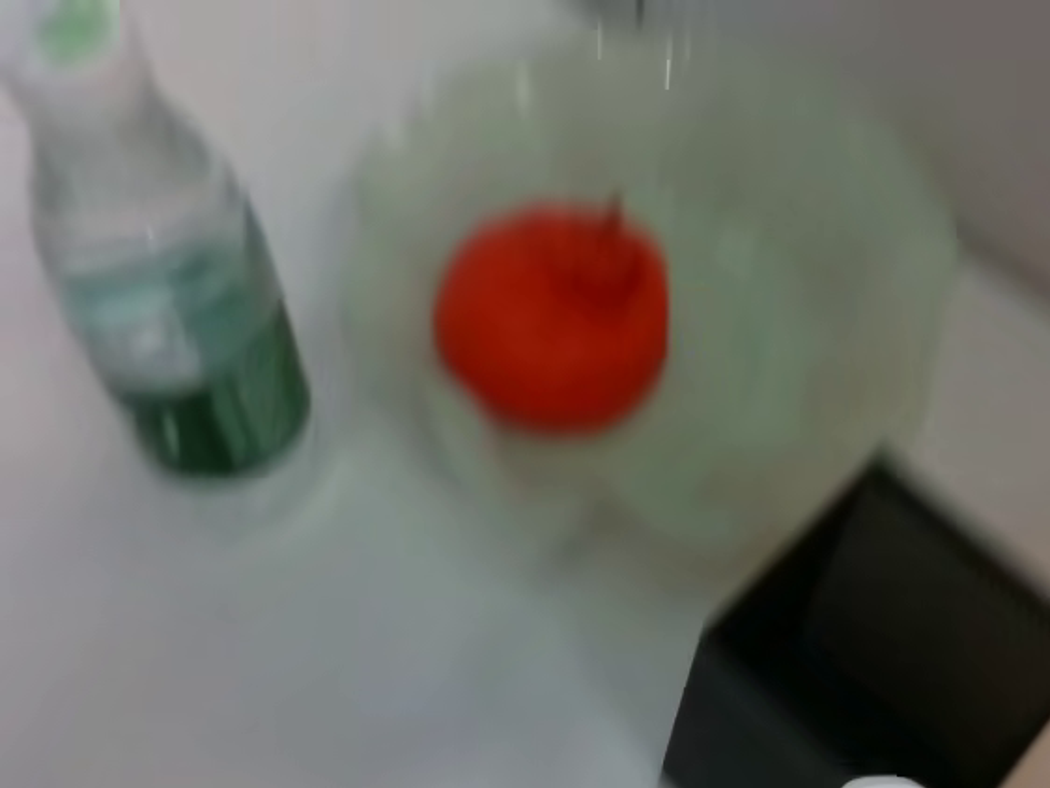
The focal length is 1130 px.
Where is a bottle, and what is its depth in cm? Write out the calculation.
Location: (167, 318)
Edge pixels: (45, 268), (244, 192)
Size in the image = √((244 - 45)² + (268 - 192)²) = 213 px
Physical size ≈ 5.6 cm
Depth = focal length · physical size / size in the image = 1130 · 5.6 / 213 = 29.7 cm
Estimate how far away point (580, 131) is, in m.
0.458
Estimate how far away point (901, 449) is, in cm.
43.4
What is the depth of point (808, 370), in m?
0.446
